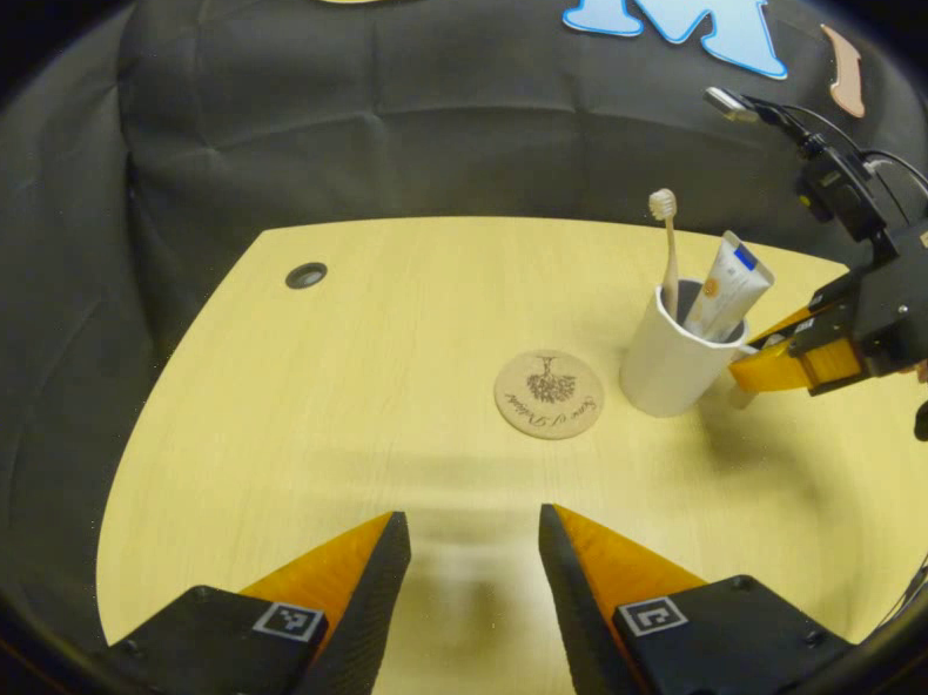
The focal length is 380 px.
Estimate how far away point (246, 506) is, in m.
0.272
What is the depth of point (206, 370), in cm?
37.2
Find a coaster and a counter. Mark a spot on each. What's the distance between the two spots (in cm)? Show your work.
Coaster: pixel (550, 395), depth ≈ 34.1 cm
Counter: pixel (317, 419), depth ≈ 33.7 cm
Difference across the image ≈ 22.2 cm
Depth difference = 34.1 − 33.7 = 0.4 cm
Distance = √(difference across the image² + depth difference²) = √(22.2² + 0.4²) = 22.2 cm
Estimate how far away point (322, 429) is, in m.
0.331
